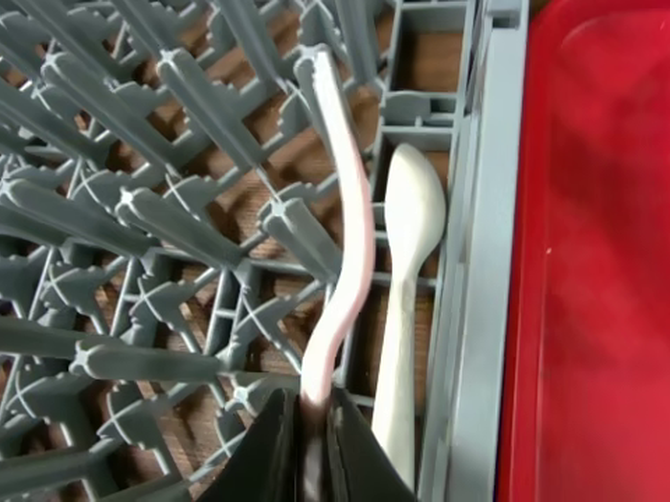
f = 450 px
Between pixel [665, 198] and the dishwasher rack @ [489, 168], the nearer to the camera turns out to be the dishwasher rack @ [489, 168].
Ranking pixel [108, 307] and pixel [105, 91] by depth, the farther comes out as pixel [108, 307].
Looking through the camera, pixel [117, 449] is about 21.2 centimetres away.
The range from the camera to pixel [543, 283] is 19.6 centimetres.
Pixel [370, 409] lies at roughly 18.3 centimetres from the camera.
